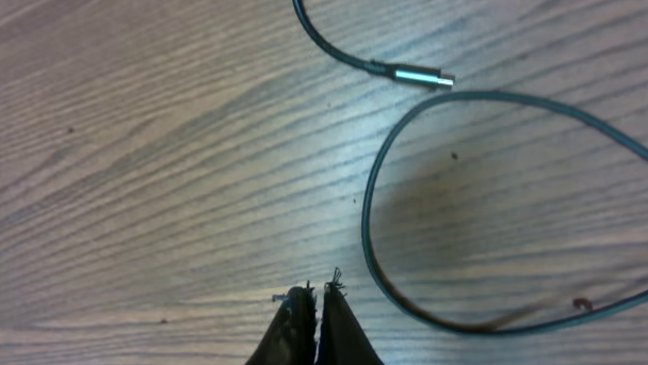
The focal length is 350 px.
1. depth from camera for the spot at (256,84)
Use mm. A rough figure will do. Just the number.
198
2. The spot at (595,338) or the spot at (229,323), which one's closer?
spot at (595,338)
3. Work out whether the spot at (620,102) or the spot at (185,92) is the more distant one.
spot at (185,92)
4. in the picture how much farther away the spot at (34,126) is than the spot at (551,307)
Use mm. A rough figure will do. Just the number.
68
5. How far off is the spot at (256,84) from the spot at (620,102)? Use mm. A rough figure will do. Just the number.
180
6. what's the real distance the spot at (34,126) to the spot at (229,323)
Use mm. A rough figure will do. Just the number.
195
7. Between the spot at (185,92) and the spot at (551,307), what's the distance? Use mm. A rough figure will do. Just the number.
233
